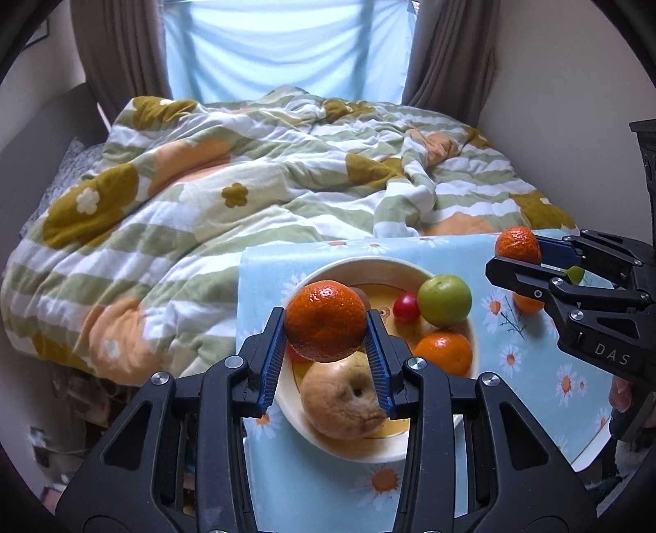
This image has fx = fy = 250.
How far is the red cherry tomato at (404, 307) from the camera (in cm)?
25.0
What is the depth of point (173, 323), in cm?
39.7
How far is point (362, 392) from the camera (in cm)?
16.2
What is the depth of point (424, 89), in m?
1.088
